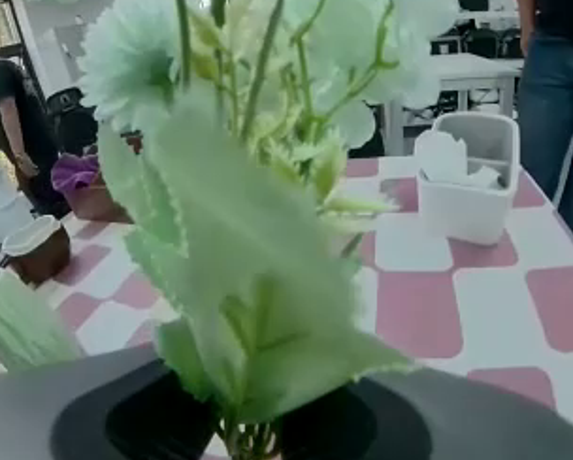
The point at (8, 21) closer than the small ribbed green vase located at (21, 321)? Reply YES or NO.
NO

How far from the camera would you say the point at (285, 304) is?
7.0 cm

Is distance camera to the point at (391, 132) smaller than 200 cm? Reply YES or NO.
YES

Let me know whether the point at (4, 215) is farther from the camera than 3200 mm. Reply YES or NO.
NO

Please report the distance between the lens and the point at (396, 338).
20.2 cm

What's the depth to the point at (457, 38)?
182.8 cm

